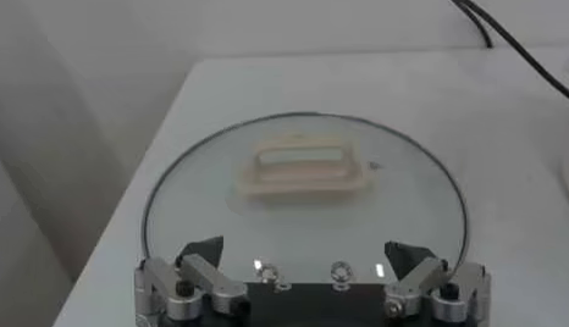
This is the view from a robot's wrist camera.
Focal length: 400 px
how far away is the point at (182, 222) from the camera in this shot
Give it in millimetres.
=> 349 mm
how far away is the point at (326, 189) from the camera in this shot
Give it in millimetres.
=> 328 mm
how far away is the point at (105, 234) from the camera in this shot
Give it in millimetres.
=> 352 mm
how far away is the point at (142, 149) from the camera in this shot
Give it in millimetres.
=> 729 mm
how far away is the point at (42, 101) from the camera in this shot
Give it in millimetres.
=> 669 mm
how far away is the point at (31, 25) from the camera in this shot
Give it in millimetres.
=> 587 mm
